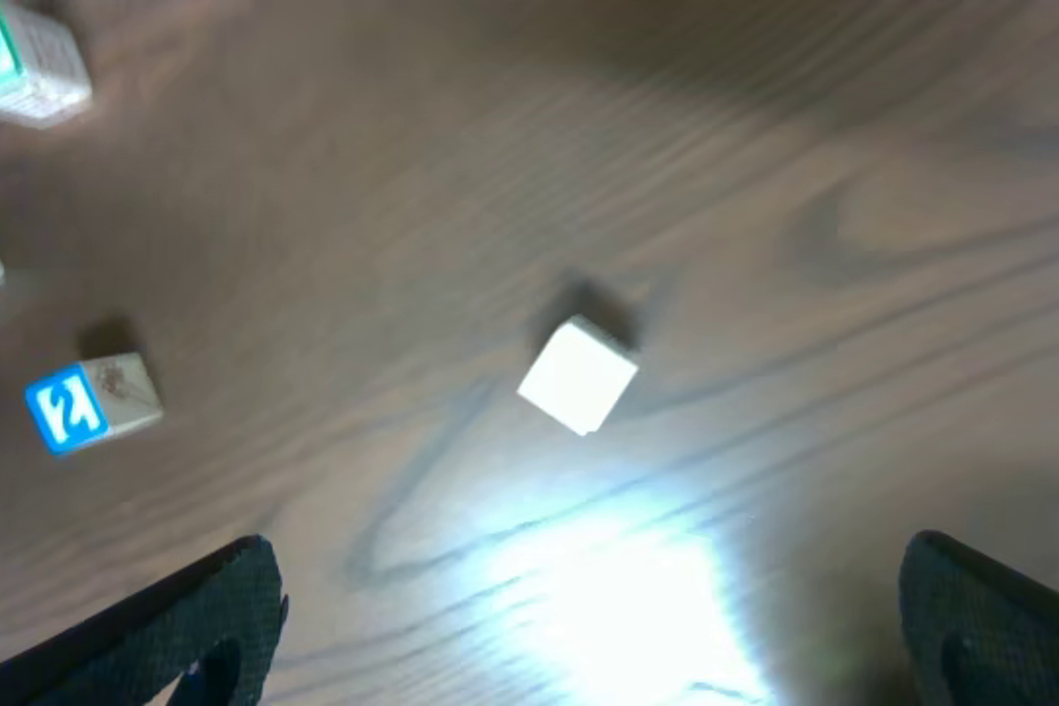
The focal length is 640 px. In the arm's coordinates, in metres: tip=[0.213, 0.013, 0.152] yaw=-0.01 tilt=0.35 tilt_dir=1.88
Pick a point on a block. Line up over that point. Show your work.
Block: pixel (579, 375)
Going straight down, the gripper lands at: (629, 398)
Gap right in the picture ≈ -0.016 m
Gap up in the picture ≈ 0.013 m
Picture right, in the arm's axes = (cos(yaw), sin(yaw)) = (cos(-0.01), sin(-0.01)) = (1.000, -0.010)
Picture up, in the arm's axes = (-sin(yaw), cos(yaw)) = (0.010, 1.000)
Move = gap right · picture right + gap up · picture up = -0.016 · (1.000, -0.010) + 0.013 · (0.010, 1.000) = (-0.016, 0.013) m
New position = tip + move = (0.213, 0.013) + (-0.016, 0.013) = (0.197, 0.026) m
Distance to move = √((-0.016)² + 0.013²) = 0.021 m
Lined up before the move (within 0.02 m)? 0.021 ≥ 0.02, so no
